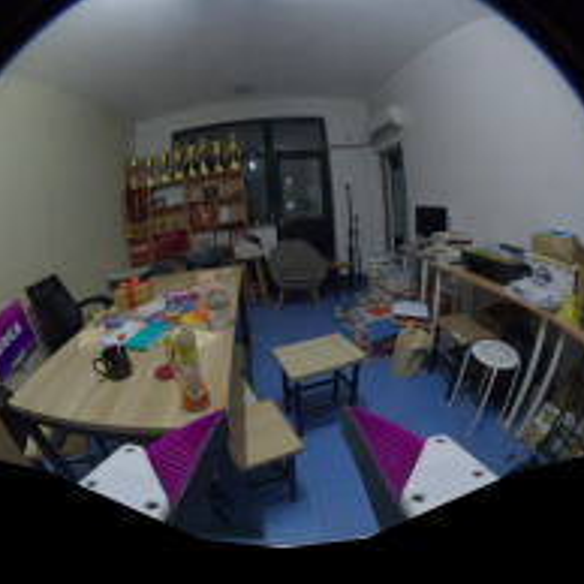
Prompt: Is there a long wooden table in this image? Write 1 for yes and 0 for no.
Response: 1

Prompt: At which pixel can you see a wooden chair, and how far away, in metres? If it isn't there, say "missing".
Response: (257, 431), 0.82 metres

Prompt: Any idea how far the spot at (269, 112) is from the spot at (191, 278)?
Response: approx 3.10 metres

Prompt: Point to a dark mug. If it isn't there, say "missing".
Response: (115, 359)

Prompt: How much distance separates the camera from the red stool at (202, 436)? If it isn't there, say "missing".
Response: missing

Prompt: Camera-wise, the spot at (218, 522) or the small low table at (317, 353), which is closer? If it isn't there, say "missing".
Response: The spot at (218, 522), it seems.

